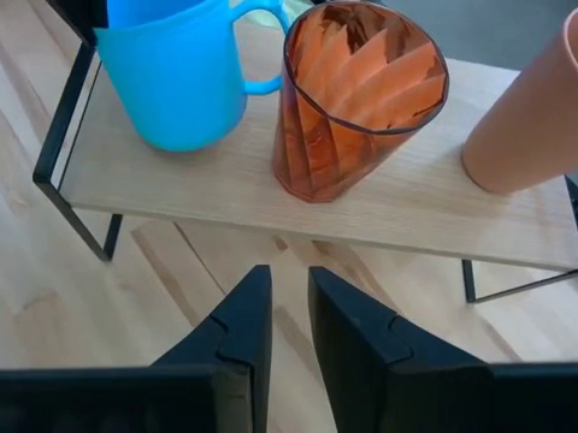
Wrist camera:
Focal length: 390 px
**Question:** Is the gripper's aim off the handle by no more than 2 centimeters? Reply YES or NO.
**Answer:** NO

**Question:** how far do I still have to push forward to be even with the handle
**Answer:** 18.9 centimeters

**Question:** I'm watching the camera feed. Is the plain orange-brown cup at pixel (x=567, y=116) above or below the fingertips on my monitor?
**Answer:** Above

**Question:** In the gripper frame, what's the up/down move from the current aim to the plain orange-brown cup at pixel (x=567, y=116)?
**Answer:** 3.1 centimeters up

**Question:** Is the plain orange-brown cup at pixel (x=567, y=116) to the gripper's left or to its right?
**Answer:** Right

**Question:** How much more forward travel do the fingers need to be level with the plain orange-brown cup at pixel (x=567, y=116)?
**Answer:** 13.5 centimeters

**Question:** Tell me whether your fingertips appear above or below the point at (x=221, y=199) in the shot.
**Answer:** Below

